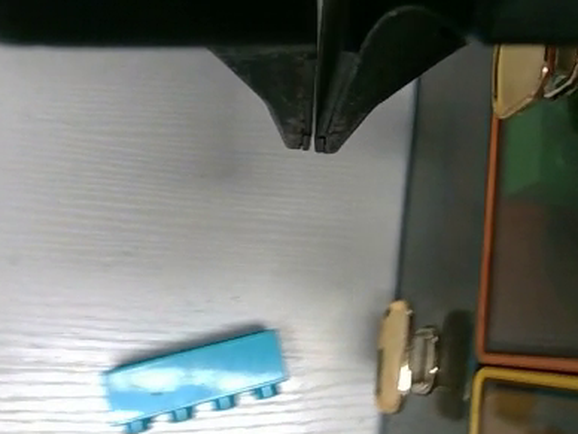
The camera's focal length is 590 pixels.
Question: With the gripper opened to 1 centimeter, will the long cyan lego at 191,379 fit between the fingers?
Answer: No.

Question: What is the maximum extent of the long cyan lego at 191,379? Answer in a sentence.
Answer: Measured end to end, the long cyan lego at 191,379 is approximately 6.4 centimeters.

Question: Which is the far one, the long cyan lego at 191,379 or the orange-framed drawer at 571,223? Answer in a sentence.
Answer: Comparing the orange-framed drawer at 571,223 and the long cyan lego at 191,379, the more distant object is the long cyan lego.

